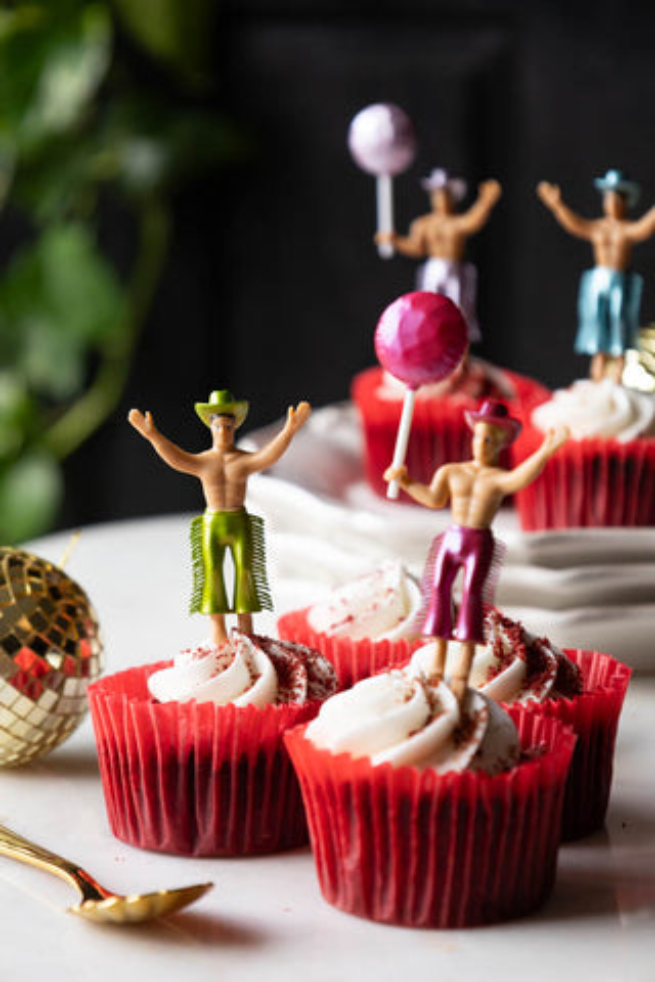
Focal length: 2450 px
What's the depth to pixel [475, 798]?
597 millimeters.
What's the depth to pixel [418, 682]?
623 millimeters.
What's the depth to the white frosting swirl at [416, 725]?
608 millimeters.
What's the depth to the red cupcake liner at [437, 831]?
599 millimeters.
What's the depth to the figurine with raised arm at [471, 530]?
612 millimeters.
What's the depth to the figurine with green fringe pants at [226, 508]?
660 millimeters.
